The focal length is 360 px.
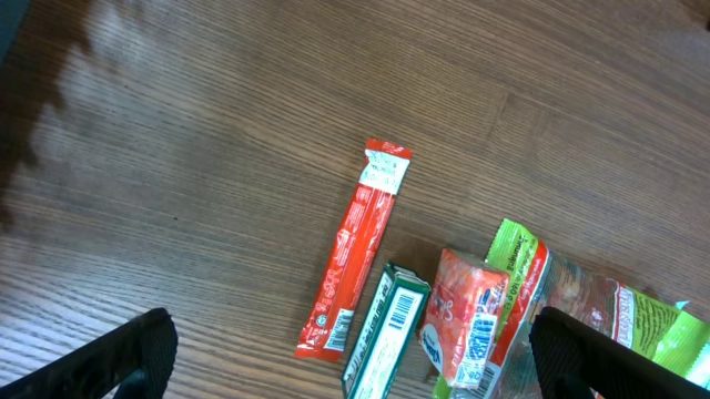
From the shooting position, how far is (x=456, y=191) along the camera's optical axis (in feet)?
0.842

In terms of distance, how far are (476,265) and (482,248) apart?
1.84 inches

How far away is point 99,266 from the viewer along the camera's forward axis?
22.0 centimetres

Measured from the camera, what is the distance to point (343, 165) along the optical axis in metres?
0.240

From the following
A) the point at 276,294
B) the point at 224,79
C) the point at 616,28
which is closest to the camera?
the point at 224,79

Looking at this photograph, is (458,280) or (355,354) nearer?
(458,280)

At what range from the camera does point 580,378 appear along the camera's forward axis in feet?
0.251

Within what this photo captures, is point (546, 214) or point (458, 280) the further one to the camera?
point (546, 214)

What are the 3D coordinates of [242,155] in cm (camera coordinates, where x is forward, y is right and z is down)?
(22.7, -7.2, -2.8)

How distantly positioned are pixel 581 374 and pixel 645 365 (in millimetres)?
14

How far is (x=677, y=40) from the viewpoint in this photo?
0.906 ft

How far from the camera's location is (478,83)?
0.822 ft

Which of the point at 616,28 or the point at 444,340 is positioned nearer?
the point at 444,340

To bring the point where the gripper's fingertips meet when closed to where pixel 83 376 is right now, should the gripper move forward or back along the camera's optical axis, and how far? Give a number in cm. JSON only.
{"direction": "back", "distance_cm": 3.1}

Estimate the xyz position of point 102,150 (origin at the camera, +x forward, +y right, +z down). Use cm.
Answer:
(21.2, -15.1, -3.0)

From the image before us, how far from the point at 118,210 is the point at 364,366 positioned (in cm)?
18.0

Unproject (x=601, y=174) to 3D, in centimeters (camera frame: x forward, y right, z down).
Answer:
(27.8, 19.1, -2.0)

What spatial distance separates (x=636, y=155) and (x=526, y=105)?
0.106 meters

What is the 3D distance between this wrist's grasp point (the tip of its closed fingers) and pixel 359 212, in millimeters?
144

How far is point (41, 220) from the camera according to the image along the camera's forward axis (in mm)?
211

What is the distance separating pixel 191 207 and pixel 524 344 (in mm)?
242

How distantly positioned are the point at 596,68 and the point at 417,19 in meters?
0.143

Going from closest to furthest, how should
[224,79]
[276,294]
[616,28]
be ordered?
[224,79], [276,294], [616,28]

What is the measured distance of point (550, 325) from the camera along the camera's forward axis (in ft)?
0.286

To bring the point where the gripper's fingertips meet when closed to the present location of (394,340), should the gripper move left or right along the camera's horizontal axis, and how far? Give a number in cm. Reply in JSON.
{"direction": "right", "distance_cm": 2.5}

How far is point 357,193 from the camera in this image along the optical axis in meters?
0.235

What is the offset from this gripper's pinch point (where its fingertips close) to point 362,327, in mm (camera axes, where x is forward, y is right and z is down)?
(153, 5, 54)
